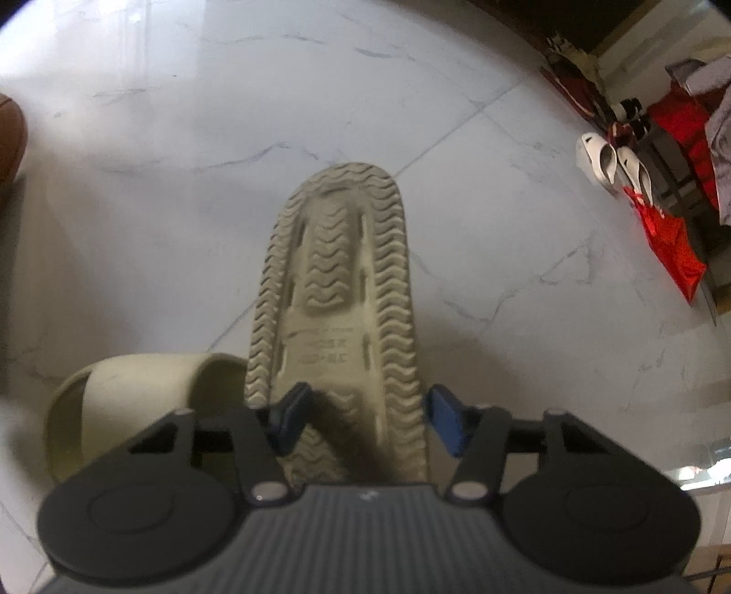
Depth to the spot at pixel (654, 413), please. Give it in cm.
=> 43.2cm.
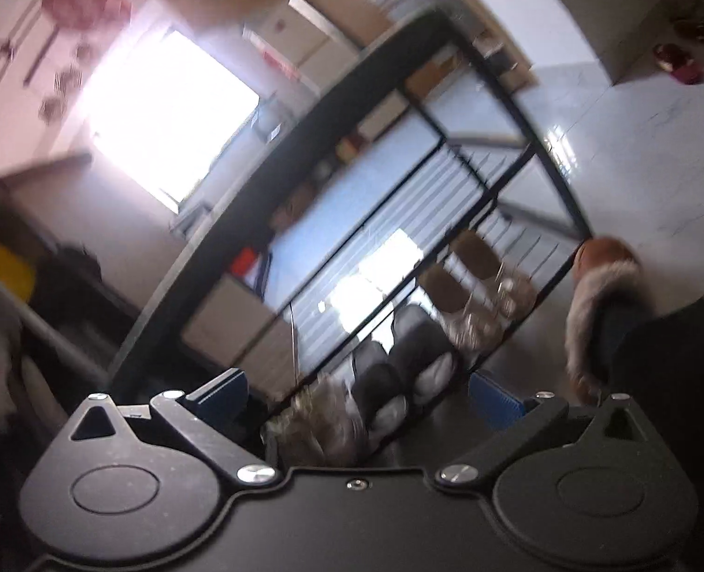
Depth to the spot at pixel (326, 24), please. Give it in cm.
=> 214.8cm.
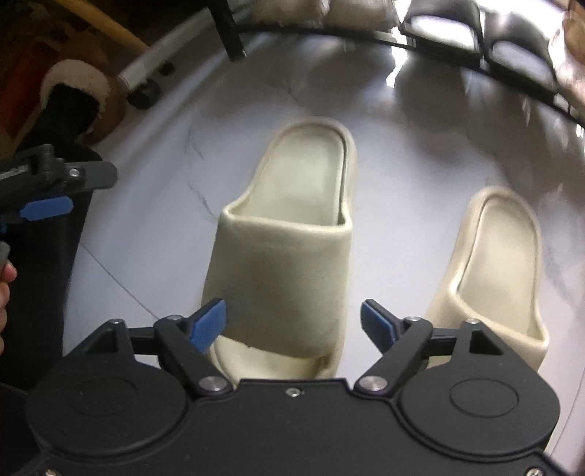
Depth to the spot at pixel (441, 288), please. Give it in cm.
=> 18.9cm.
